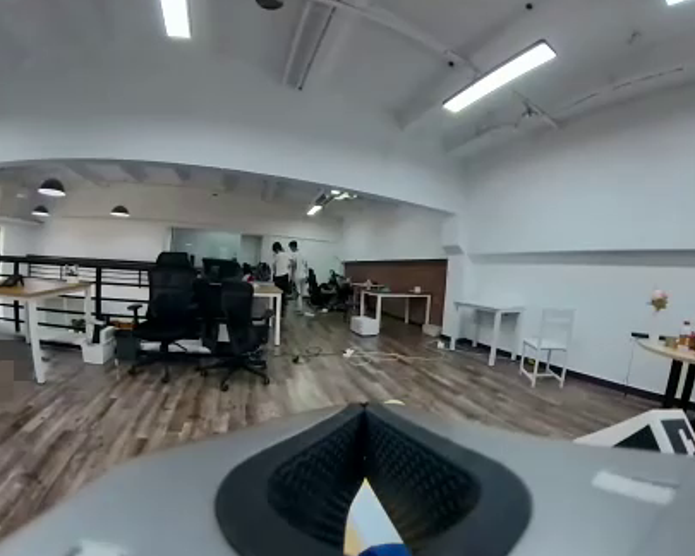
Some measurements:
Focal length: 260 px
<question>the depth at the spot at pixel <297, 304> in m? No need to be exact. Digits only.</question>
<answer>6.2</answer>
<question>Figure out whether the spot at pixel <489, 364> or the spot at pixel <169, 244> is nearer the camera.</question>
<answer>spot at pixel <489, 364></answer>
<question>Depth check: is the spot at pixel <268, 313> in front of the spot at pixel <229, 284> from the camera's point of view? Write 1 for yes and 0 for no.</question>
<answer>0</answer>
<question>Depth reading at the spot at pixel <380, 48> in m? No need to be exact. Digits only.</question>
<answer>2.3</answer>
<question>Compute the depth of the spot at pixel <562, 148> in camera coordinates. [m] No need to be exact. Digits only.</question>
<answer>2.4</answer>
